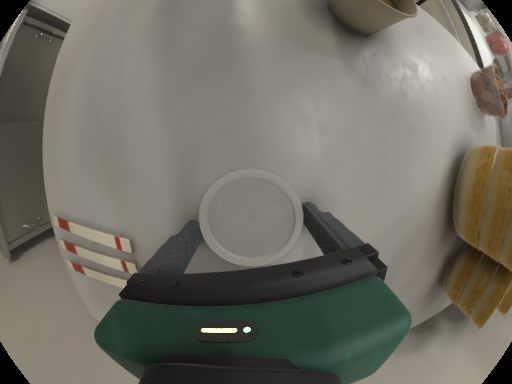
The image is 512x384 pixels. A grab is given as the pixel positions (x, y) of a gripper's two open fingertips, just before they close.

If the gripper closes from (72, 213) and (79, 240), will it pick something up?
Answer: Yes

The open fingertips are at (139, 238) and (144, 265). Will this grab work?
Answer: No

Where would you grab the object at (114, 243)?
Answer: [[81, 218], [88, 242]]

